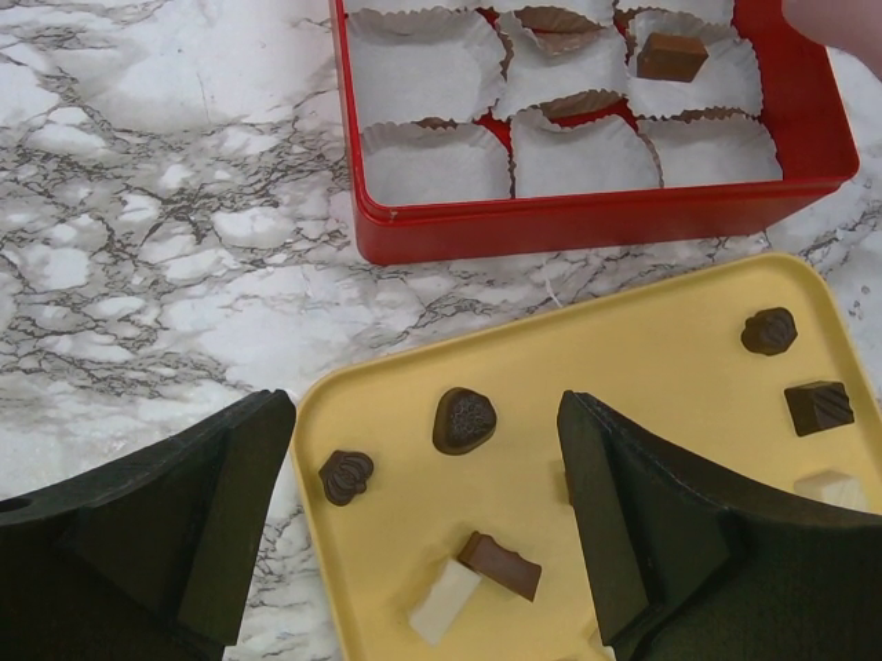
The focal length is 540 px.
Prompt: Swinging the camera left or right would put the red box at (804,116) closer to the centre of view. Which is it?
Response: right

Prompt: In a left-right mirrored copy of this photo, which side shows the block at (675,58), right or left?
Response: left

